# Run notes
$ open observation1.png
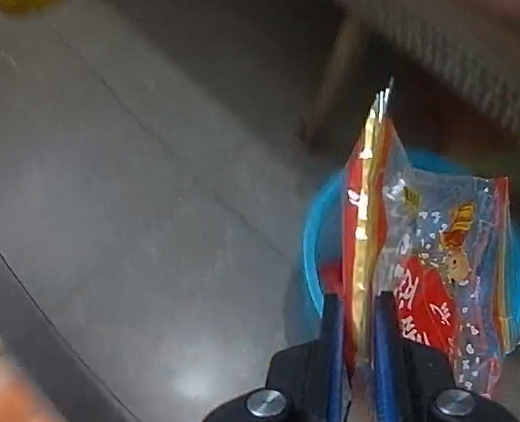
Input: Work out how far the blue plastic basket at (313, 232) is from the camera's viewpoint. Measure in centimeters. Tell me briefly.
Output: Looks like 48.1 centimeters.
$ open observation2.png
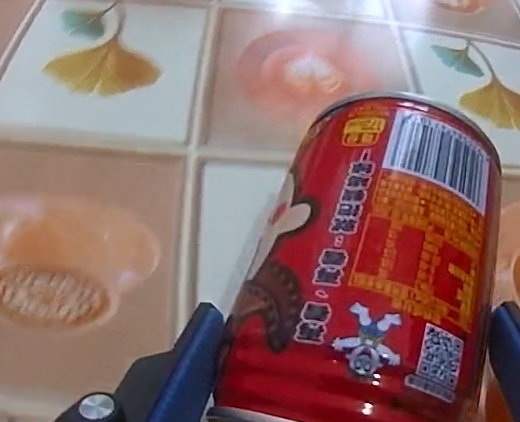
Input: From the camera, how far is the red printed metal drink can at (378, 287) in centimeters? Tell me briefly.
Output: Approximately 9.9 centimeters.
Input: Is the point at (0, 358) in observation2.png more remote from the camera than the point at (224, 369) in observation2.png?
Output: Yes
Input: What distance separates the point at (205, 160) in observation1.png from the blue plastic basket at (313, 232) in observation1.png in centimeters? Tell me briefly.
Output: Looks like 28.1 centimeters.
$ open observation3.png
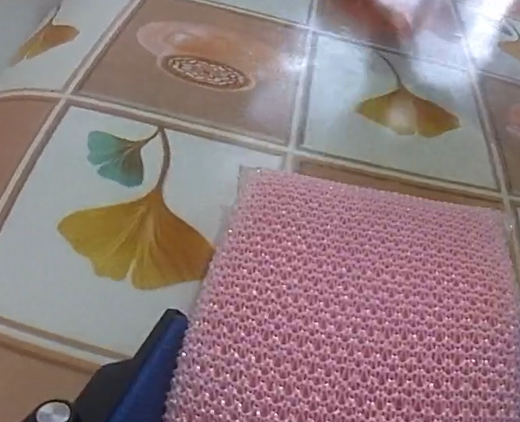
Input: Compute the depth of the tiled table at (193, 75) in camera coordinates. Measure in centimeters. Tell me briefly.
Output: It's about 21.3 centimeters away.
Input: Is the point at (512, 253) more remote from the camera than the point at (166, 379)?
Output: Yes
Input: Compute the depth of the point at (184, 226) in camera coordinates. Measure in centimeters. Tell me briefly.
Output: Looks like 16.4 centimeters.
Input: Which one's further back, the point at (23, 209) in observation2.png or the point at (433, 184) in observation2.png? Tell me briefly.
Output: Farther: the point at (23, 209) in observation2.png
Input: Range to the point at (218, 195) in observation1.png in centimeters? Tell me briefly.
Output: Roughly 68.6 centimeters from the viewpoint.
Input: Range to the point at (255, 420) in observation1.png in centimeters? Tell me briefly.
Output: 7.3 centimeters or so.
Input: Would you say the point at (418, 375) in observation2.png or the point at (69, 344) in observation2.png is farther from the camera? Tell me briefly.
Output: Farther: the point at (69, 344) in observation2.png
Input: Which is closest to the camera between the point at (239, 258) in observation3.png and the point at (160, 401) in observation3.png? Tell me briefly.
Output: Closer: the point at (160, 401) in observation3.png
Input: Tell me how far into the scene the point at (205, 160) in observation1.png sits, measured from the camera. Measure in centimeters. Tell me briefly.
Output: Its depth is about 70.8 centimeters.
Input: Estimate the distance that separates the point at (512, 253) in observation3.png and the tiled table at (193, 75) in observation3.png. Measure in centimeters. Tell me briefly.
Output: Just about 15.9 centimeters.
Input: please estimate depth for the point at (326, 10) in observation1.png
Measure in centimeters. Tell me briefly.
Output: It's 88.7 centimeters away.
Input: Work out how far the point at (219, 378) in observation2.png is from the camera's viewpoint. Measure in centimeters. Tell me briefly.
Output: The depth is 10.5 centimeters.
